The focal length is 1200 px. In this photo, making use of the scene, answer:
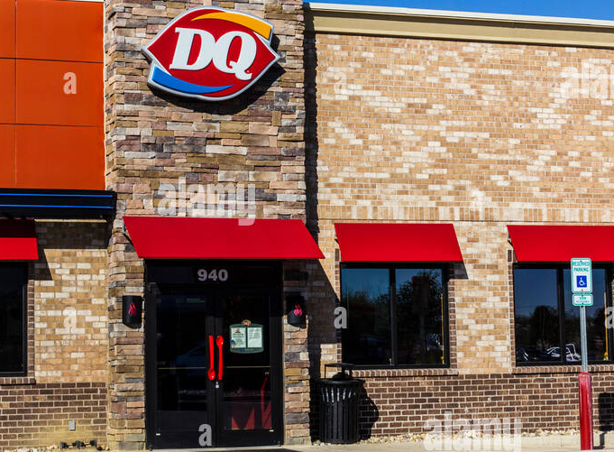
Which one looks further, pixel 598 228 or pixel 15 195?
pixel 598 228

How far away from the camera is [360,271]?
73.5ft

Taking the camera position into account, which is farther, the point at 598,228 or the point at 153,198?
the point at 598,228

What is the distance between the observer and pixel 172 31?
20.6 meters

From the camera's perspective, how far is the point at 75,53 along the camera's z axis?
2070 centimetres

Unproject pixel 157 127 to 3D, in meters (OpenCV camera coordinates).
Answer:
(-2.57, -1.69, 20.48)

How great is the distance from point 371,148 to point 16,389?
7.94m

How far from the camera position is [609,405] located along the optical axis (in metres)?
23.8

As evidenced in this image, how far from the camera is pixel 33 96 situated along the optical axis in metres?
20.3

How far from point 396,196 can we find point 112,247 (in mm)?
5657

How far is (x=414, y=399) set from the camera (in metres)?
22.4

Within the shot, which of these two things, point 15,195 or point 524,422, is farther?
point 524,422

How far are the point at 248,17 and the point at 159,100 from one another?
223cm

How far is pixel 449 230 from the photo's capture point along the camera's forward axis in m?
22.9

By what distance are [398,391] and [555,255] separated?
4.08 metres

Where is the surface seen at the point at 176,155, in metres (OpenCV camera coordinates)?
(-2.26, -1.22, 20.62)

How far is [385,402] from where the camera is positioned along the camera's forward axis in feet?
72.7

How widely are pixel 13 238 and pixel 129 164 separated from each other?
7.62 ft

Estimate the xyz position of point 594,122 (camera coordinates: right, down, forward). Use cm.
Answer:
(568, -205, 2436)

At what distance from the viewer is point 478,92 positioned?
2357 centimetres

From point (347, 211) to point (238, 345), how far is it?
343cm
